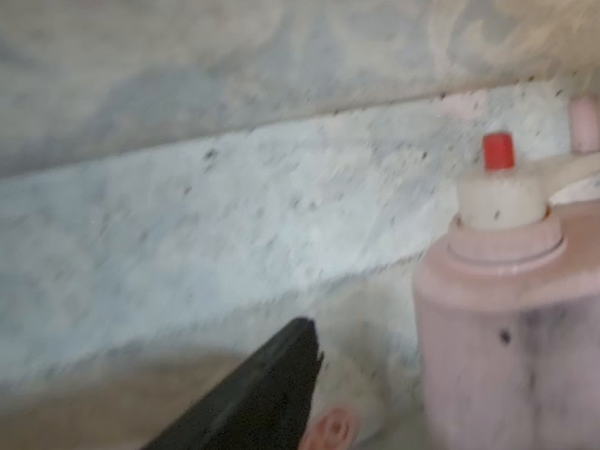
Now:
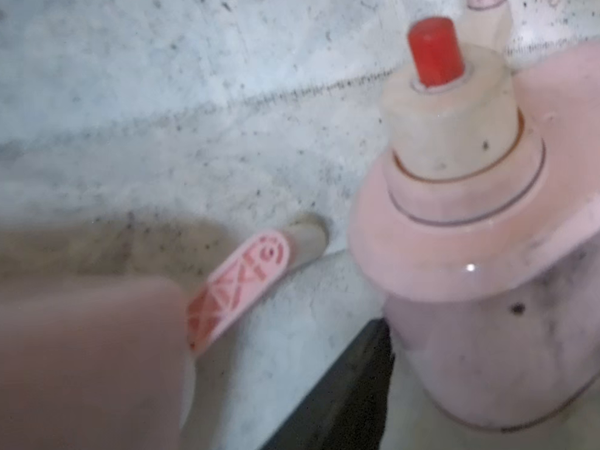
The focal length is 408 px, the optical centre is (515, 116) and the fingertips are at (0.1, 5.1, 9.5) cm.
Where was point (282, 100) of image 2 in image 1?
[353, 279]
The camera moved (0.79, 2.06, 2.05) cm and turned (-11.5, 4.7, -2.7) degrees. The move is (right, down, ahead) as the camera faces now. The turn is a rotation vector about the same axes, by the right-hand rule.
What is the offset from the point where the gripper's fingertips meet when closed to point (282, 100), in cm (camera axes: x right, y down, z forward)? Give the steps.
Same point in image 1: (353, 279)
Lens distortion: small, but non-square pixels can throw off triangulation
Estimated depth ≈ 12.8 cm
Right of the camera = (x − centre x) × depth / focal length = (282 − 515) × 12.8 / 408 = -7.3 cm
Down from the camera = (y − centre y) × depth / focal length = (100 − 116) × 12.8 / 408 = -0.5 cm
From the fingertips = (right, down, depth) − fingertips = (-7.3, -0.5, 12.8) − (0.1, 5.1, 9.5) = (-7.4, -5.6, 3.3) cm
Would closing now pinch that exact spot? no
